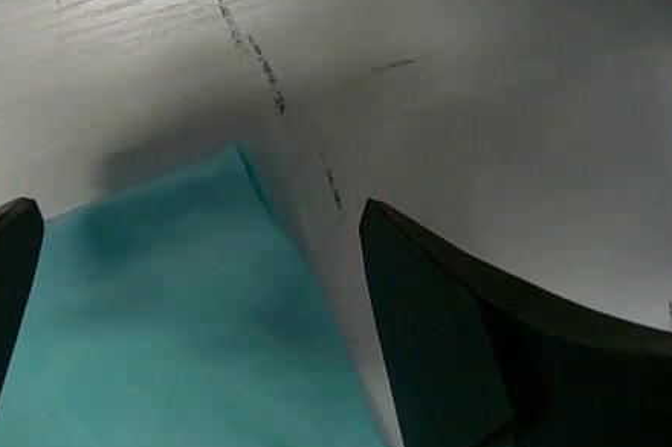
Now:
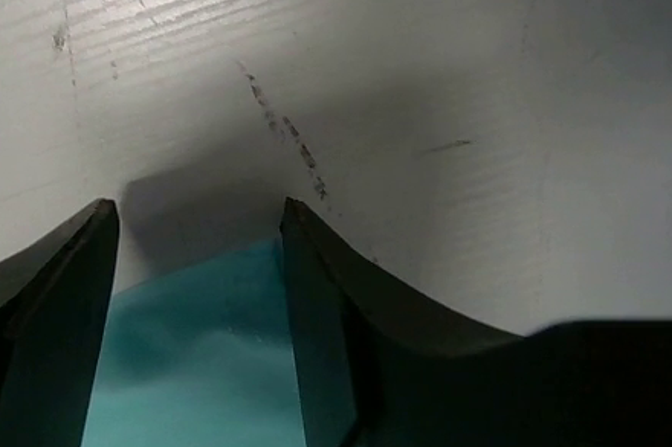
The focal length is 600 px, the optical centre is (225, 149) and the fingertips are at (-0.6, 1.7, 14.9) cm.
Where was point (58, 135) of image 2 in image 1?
[42, 49]
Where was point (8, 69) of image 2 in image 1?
out of view
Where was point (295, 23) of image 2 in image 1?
out of view
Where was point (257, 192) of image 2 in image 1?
[223, 106]
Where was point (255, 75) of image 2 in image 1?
out of view
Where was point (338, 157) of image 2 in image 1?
[296, 74]
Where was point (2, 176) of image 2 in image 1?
out of view
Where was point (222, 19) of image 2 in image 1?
out of view
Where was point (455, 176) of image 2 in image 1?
[400, 93]
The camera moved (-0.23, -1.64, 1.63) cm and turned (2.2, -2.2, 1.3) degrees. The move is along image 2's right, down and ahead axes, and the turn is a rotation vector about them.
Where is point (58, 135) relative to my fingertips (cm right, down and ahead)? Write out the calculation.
Same point in image 1: (42, 49)
Lens distortion: small
Without the rotation = (42, 49) rotated by (-2.2, 2.2, -1.3) degrees = (66, 77)
Shift in y = 77 − 135 = -58 px
Pixels from centre = 77 − 149 = -72 px
Depth = (focal length × move down − pixels from centre × move ahead) / shift = (600 × (-1.64) − (-72) × 1.63) / (-58) = (-984 − (-117.36)) / (-58) = -866.64 / (-58) = 14.9 cm
Right of the camera = (x − centre x) × depth / focal length = (58 − 225) × 14.9 / 600 = -4.1 cm
Down from the camera = (y − centre y) × depth / focal length = (135 − 149) × 14.9 / 600 = -0.3 cm
From the fingertips = (right, down, depth) − fingertips = (-4.1, -0.3, 14.9) − (-0.6, 1.7, 14.9) = (-3.5, -2.0, 0.0) cm
Is that point where the fingertips would close? no
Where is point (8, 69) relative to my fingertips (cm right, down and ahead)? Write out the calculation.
Same point in image 1: out of view, so can't triangulate
Estimated depth ≈ 15.0 cm
Right of the camera = (x − centre x) × depth / focal length = (8 − 225) × 15.0 / 600 = -5.4 cm
Down from the camera = (y − centre y) × depth / focal length = (69 − 149) × 15.0 / 600 = -2.0 cm
From the fingertips = (right, down, depth) − fingertips = (-5.4, -2.0, 15.0) − (-0.6, 1.7, 14.9) = (-4.8, -3.7, 0.1) cm
Is that point where the fingertips would close? no
